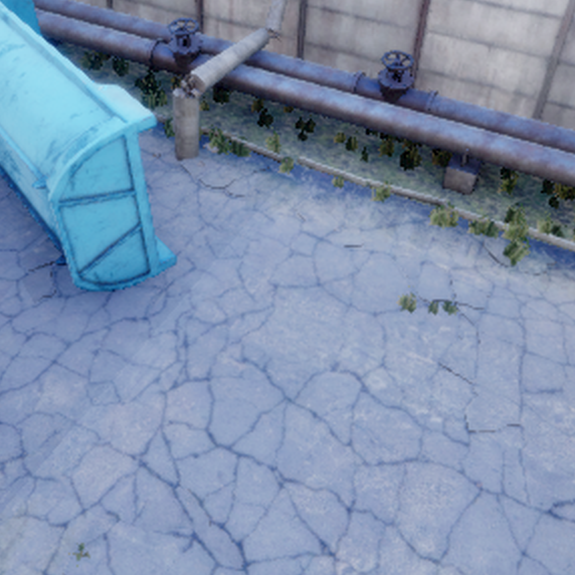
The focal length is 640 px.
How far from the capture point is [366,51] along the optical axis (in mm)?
14427

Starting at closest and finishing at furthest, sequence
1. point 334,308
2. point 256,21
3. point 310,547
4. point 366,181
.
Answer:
point 310,547 → point 334,308 → point 366,181 → point 256,21

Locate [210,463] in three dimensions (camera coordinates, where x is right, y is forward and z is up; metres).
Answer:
(-0.90, 8.23, -1.96)

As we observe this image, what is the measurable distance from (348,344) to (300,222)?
2793 mm

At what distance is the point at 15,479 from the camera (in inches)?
313

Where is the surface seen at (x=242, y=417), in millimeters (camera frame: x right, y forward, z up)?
(-562, 8686, -1527)

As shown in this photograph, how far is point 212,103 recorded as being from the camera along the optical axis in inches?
562

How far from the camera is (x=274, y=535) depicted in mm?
7706

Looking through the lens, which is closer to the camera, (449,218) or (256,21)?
(449,218)

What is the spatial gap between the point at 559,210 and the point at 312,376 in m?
6.32

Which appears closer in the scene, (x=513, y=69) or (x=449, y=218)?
(x=449, y=218)

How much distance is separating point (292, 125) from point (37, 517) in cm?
902

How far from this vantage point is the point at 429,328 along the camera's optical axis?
32.5 feet

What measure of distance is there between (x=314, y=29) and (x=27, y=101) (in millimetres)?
7884

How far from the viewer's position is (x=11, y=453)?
8171mm

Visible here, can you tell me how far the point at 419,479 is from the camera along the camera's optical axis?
325 inches

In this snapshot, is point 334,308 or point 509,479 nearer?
point 509,479

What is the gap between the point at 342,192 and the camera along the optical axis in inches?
480

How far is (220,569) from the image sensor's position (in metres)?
7.42

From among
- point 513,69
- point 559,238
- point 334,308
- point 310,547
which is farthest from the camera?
point 513,69

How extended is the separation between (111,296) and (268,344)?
8.25 ft

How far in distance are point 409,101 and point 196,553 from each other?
894 cm

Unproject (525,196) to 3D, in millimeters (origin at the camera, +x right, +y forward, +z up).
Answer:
(4689, 12455, 1866)
